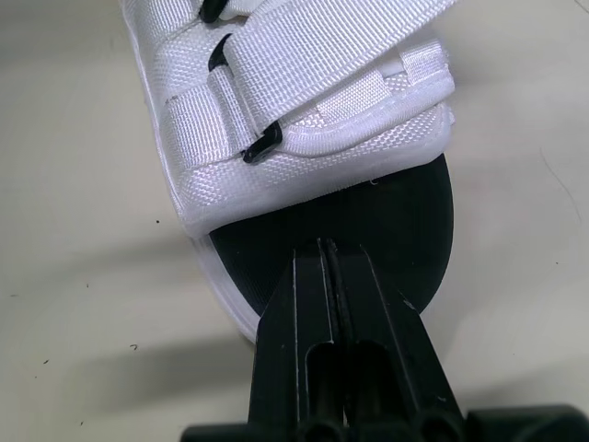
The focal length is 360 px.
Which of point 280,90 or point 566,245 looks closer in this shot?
point 280,90

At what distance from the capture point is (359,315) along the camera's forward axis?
64 mm

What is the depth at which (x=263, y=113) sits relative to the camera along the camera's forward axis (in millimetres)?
85

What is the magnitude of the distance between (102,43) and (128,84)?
0.025 meters

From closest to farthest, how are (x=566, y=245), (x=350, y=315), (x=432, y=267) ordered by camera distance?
(x=350, y=315), (x=432, y=267), (x=566, y=245)

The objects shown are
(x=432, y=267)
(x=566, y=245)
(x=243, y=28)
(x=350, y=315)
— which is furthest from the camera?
(x=566, y=245)

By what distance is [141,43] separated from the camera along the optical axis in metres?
0.119

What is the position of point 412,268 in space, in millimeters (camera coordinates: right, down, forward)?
(35, 14, 109)

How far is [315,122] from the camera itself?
8.8 cm

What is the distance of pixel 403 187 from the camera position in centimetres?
11.4

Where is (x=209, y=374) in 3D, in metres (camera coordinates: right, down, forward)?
(-0.025, 0.043, 0.102)

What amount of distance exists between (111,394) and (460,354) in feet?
0.343

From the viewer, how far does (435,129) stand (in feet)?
0.315

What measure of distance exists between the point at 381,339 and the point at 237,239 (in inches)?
2.26

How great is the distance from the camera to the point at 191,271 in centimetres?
11.2

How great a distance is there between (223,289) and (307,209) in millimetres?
35

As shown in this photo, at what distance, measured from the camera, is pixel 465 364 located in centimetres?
11.3

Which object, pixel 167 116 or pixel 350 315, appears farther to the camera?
pixel 167 116

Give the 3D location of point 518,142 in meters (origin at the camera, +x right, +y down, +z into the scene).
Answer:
(0.102, -0.037, 0.164)

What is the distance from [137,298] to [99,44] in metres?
0.108

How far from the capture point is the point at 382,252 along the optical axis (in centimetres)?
10.8

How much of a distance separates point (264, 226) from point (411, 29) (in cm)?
6.4
